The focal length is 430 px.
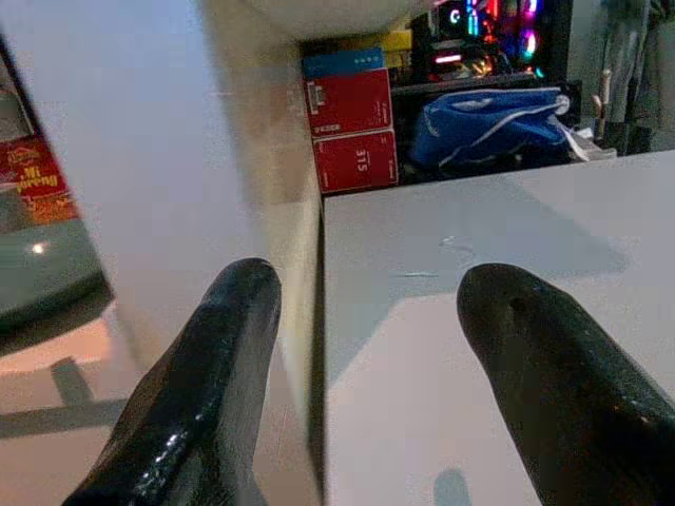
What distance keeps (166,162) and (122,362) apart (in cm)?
14.1

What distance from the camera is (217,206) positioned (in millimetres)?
196

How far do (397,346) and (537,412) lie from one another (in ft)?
0.818

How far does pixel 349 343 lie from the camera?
13.02 inches

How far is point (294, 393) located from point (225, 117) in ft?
0.525

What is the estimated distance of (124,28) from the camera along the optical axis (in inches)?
6.59

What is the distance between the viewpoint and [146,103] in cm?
17.9

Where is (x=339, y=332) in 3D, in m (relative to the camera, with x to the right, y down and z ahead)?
(0.001, 0.068, 0.345)

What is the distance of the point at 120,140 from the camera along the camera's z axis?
0.186 metres

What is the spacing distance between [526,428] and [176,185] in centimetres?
16.9

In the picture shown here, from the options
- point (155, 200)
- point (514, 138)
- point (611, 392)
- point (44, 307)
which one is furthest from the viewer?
point (514, 138)

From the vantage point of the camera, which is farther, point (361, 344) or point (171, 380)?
point (361, 344)

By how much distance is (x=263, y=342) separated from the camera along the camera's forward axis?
89 mm

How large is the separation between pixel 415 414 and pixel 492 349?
186mm

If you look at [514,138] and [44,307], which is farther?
[514,138]

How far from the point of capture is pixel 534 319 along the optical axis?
76 mm

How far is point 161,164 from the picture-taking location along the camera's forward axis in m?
0.189

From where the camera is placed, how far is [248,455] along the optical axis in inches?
2.96

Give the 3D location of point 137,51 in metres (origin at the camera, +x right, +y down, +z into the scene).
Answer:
(-0.080, -0.079, 0.170)

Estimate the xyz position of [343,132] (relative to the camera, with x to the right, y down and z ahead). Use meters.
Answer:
(0.010, -0.203, 0.746)

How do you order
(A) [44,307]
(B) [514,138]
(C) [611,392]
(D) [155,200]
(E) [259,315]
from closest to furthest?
1. (C) [611,392]
2. (E) [259,315]
3. (D) [155,200]
4. (A) [44,307]
5. (B) [514,138]

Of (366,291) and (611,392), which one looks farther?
(366,291)

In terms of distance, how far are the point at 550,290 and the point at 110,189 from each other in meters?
0.189
